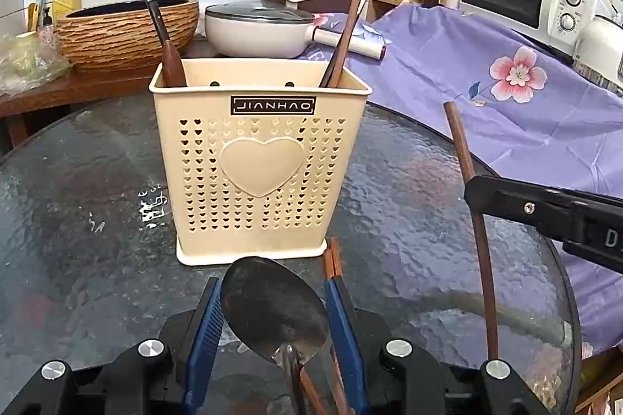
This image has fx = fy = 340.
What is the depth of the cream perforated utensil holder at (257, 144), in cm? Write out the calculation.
Physical span: about 12.8 cm
Edge pixels: (164, 164), (351, 151)
Span in the image = sqrt((351 - 164)^2 + (164 - 151)^2) = 187 px
Depth = focal length * physical span / span in the image = 340 * 12.8 / 187 = 23.3 cm
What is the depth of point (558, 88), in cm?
53.6
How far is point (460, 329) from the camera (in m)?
0.241
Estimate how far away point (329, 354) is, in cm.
21.5
